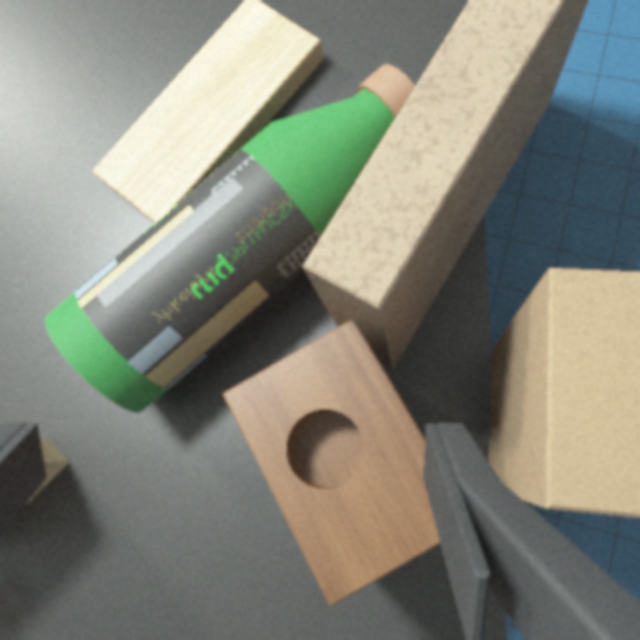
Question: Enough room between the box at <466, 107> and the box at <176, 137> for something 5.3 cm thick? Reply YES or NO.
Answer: YES

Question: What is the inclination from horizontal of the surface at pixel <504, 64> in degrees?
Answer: 0

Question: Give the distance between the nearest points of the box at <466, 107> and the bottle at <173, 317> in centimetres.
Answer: 1.3

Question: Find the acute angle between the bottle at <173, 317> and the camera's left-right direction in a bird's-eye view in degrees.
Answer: 41

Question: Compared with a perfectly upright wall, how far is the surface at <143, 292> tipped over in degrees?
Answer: 82

